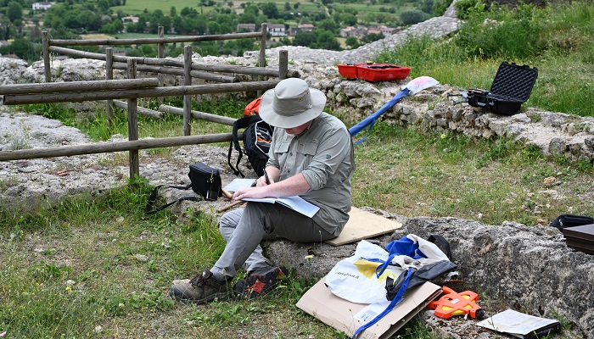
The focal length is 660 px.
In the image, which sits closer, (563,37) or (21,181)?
(21,181)

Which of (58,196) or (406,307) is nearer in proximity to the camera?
(406,307)

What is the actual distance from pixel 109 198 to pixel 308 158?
245cm

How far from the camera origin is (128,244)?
5266 mm

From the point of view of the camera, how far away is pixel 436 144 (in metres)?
8.41

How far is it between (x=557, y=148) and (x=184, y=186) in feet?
13.4

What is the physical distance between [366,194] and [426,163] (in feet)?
4.84

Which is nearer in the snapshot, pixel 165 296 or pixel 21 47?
pixel 165 296

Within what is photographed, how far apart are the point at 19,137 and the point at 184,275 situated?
17.2ft

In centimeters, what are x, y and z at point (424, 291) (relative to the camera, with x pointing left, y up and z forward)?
(-72, -69, 370)

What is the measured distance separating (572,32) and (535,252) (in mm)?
9742

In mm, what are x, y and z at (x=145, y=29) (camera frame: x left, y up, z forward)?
(4845, 4492, 20953)

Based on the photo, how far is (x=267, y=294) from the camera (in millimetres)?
4320

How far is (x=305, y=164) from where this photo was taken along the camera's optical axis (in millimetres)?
4473

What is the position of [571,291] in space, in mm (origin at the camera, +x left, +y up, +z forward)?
(-1405, -623, 3354)

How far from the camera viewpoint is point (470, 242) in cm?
407

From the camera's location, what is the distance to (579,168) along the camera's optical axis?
696cm

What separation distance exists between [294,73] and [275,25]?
15.4 m

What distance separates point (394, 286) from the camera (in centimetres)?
368

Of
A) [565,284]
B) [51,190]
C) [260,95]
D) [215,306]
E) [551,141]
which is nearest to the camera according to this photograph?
[565,284]

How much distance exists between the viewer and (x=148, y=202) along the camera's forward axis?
5.99 metres

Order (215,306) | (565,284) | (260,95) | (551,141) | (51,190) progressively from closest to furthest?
(565,284)
(215,306)
(51,190)
(551,141)
(260,95)

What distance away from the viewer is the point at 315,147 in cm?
441
